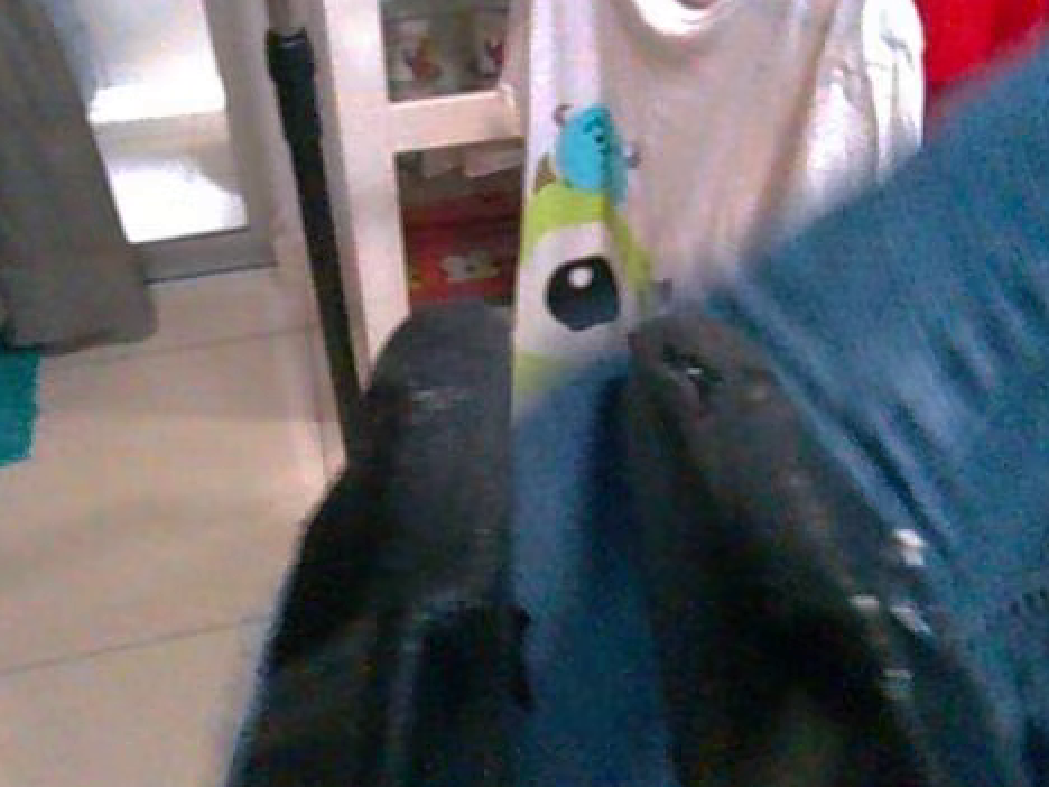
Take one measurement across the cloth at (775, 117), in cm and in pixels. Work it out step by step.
Actual span ≈ 29.3 cm
Edges: (527, 126), (919, 112)
Span in pixels = √((919 - 527)² + (126 - 112)²) = 392 px
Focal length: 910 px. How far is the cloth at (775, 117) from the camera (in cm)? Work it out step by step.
Distance from the camera = focal length × actual span / span in pixels = 910 × 29.3 / 392 = 68.0 cm
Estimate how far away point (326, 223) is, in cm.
65.2
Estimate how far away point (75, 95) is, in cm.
121.8
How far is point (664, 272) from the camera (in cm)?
76.8
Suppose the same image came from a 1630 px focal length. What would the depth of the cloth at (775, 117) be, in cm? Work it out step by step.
Distance from the camera = focal length × actual span / span in pixels = 1630 × 29.3 / 392 = 121.8 cm
